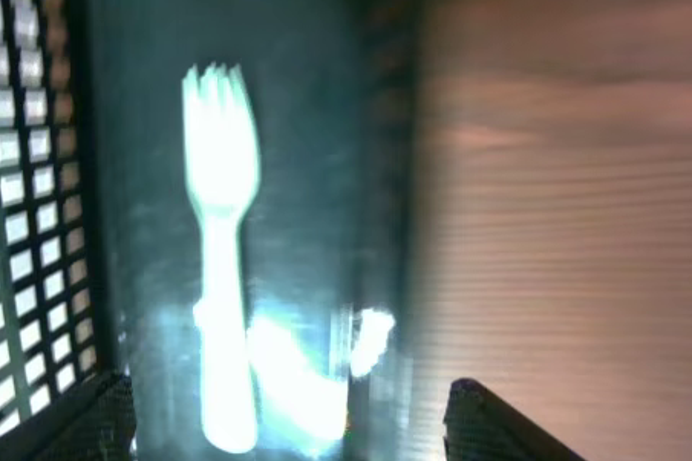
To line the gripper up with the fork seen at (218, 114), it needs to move 2.8 centimeters left.
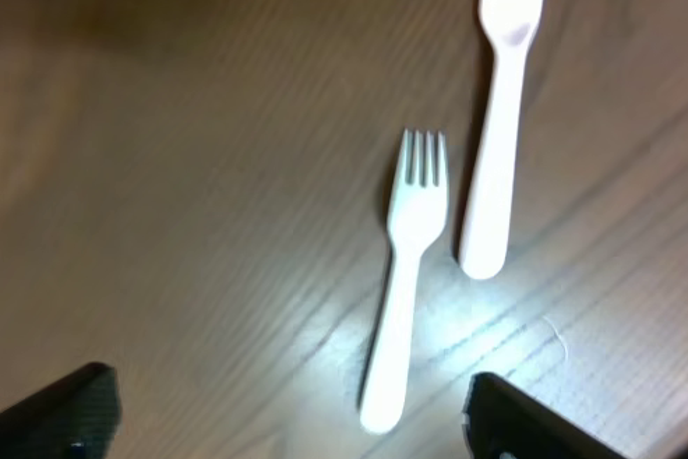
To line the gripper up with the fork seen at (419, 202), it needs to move 5.8 centimeters right.
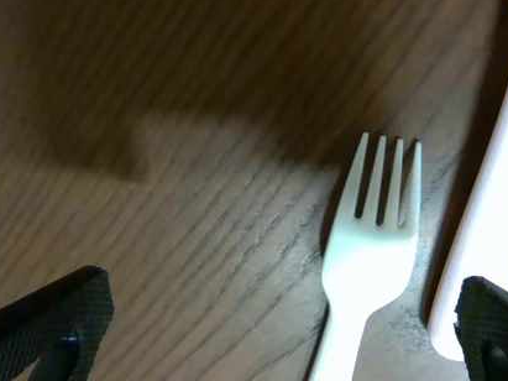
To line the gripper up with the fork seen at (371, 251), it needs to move 2.6 centimeters right.
